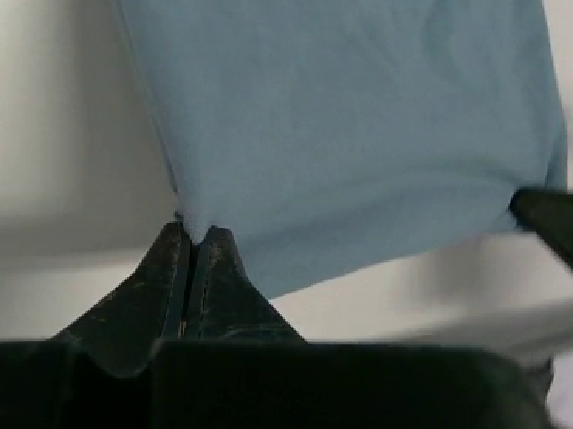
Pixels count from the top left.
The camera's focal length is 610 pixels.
I'm trying to tell which is farther from the camera, point 233,169 or point 233,287.
Options: point 233,169 | point 233,287
point 233,169
Tell me how far into the scene point 164,174 sits, measured from the camera.
Options: 14.4 cm | 21.8 cm
21.8 cm
Check if the hem at 389,237 is closer to camera than point 39,291.
Options: No | Yes
No
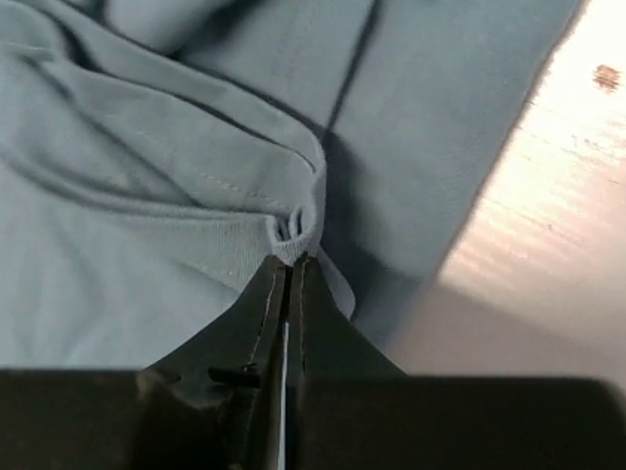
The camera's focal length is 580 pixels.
I'm trying to tell which is farther from the camera, point 582,366 or the blue t-shirt at 139,124.
Options: the blue t-shirt at 139,124 | point 582,366
the blue t-shirt at 139,124
Tell me how far into the scene point 286,342 sits, measured from the camera.
Options: 5.0 cm | 17.8 cm | 33.7 cm | 9.4 cm
9.4 cm
Check if point 75,180 is closer to camera than point 531,81.
Options: Yes | No
No
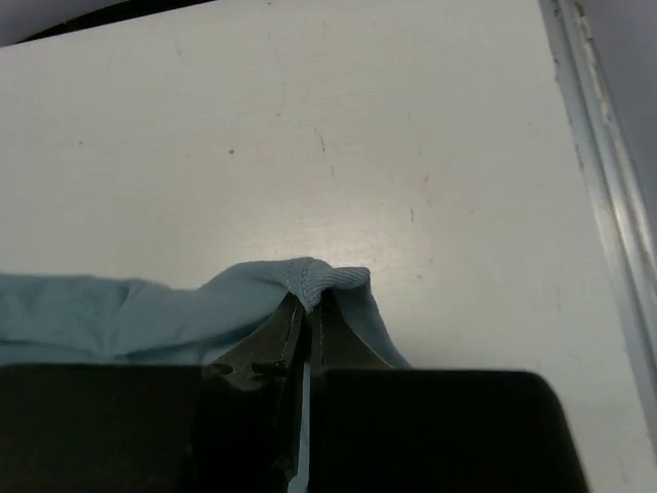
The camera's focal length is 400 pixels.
Tell me how far into the scene the metal rail at 595,154 sits, measured from the camera.
Options: 19.2 cm | 29.2 cm | 44.3 cm
44.3 cm
